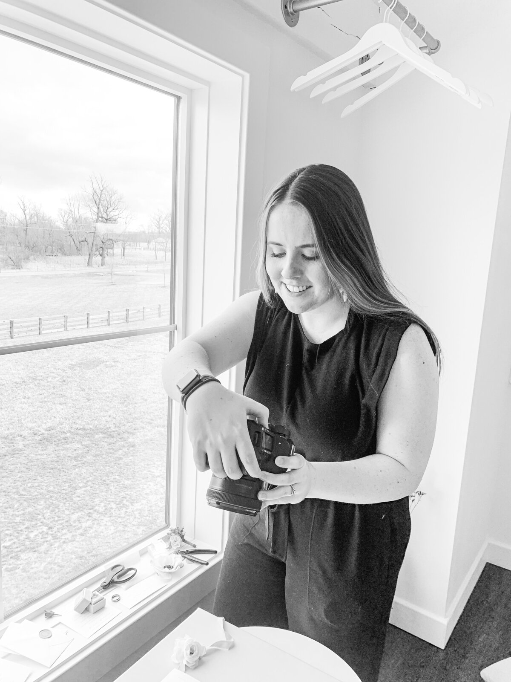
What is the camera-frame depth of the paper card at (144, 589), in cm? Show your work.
Opposite edges: (121, 603), (161, 578)
True size parallel to the image plane ≈ 13.7 cm
Size in the image = √((161 − 121)² + (603 − 578)²) = 47 px
Focal length ≈ 520 px
Depth = focal length × true size / size in the image = 520 × 13.7 / 47 = 151.6 cm
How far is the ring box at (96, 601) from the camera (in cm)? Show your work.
Opposite edges: (99, 593), (92, 613)
True size parallel to the image plane ≈ 5.7 cm
Size in the image = √((99 − 92)² + (613 − 593)²) = 21 px
Depth = focal length × true size / size in the image = 520 × 5.7 / 21 = 141.1 cm
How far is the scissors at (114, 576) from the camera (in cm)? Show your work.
Opposite edges: (96, 589), (135, 574)
True size parallel to the image plane ≈ 12.1 cm
Size in the image = √((135 − 96)² + (589 − 574)²) = 42 px
Depth = focal length × true size / size in the image = 520 × 12.1 / 42 = 149.8 cm
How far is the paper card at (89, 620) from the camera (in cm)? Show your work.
Opposite edges: (61, 622), (120, 611)
True size parallel to the image plane ≈ 15.9 cm
Size in the image = √((120 − 61)² + (622 − 611)²) = 60 px
Depth = focal length × true size / size in the image = 520 × 15.9 / 60 = 137.8 cm
